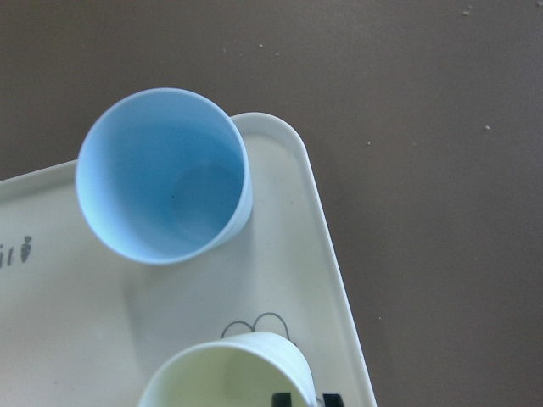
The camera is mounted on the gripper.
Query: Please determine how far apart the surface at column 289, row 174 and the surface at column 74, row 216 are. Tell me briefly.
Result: My estimate is 14.6 centimetres.
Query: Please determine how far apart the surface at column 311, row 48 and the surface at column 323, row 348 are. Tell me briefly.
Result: My estimate is 19.0 centimetres.
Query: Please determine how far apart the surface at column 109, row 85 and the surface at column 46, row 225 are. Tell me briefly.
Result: My estimate is 10.4 centimetres.
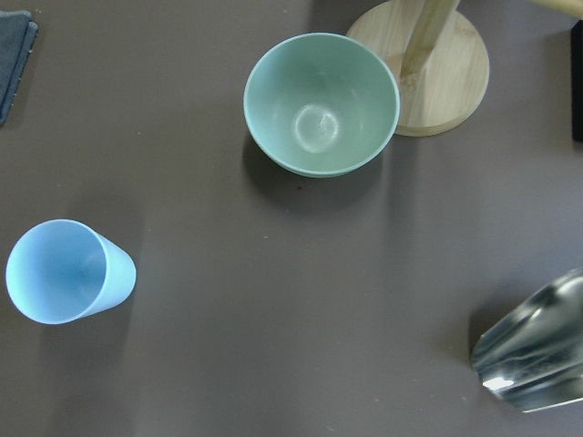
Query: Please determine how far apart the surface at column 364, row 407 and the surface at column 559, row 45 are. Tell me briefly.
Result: My estimate is 41.1 centimetres.
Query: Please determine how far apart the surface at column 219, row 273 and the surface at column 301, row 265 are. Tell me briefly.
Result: My estimate is 7.5 centimetres.
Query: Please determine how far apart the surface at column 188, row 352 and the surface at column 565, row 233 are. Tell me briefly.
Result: My estimate is 36.4 centimetres.
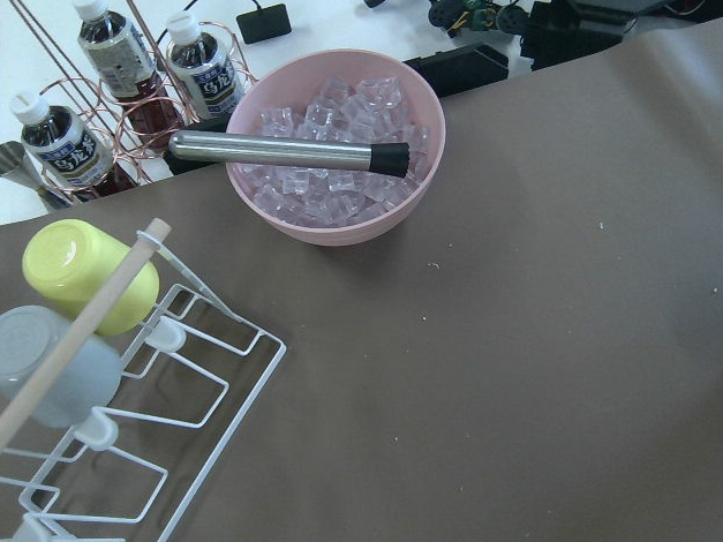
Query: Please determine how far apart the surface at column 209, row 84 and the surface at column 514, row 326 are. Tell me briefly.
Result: My estimate is 36.7 centimetres.
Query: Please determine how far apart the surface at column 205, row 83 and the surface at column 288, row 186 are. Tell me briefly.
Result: My estimate is 14.0 centimetres.
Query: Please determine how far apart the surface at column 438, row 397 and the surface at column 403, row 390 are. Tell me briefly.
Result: My estimate is 3.0 centimetres.
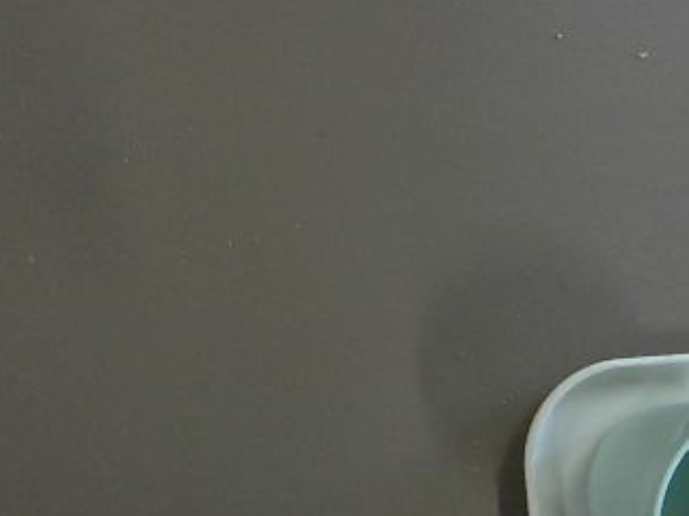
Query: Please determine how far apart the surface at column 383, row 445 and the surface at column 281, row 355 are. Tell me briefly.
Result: My estimate is 4.5 centimetres.
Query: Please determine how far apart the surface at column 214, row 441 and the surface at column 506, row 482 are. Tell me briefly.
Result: My estimate is 9.8 centimetres.
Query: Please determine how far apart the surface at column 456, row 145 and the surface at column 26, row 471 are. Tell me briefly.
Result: My estimate is 17.5 centimetres.
